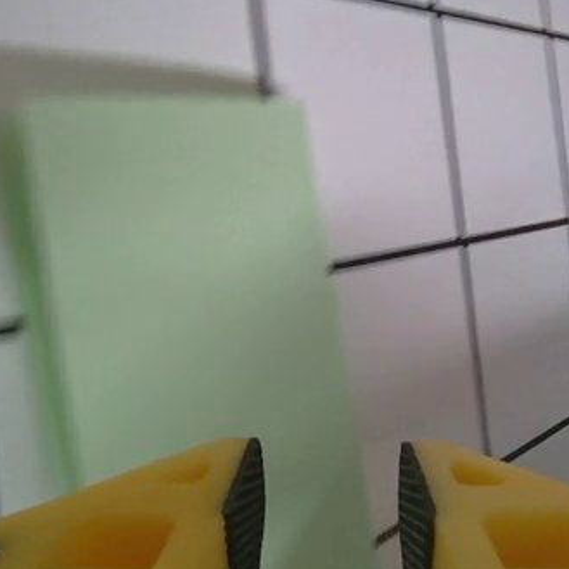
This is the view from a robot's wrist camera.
Q1. Along the approach direction, how far must the gripper still advance to reach the pale green paper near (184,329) in m?
A1. around 0.094 metres

Q2. Left of the end effector or right of it, where's the pale green paper?
A2. left

